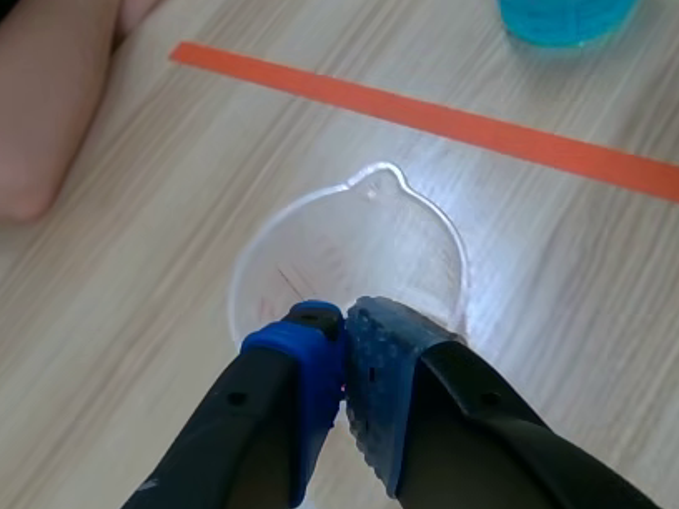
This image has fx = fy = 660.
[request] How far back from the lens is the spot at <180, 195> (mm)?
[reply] 429 mm
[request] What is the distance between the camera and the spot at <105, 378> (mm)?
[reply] 370 mm
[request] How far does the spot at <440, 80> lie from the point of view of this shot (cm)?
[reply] 40.7 cm
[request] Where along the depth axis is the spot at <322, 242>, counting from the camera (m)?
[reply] 0.279 m
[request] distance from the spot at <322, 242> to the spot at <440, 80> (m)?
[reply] 0.175 m
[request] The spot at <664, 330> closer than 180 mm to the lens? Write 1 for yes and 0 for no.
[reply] 0
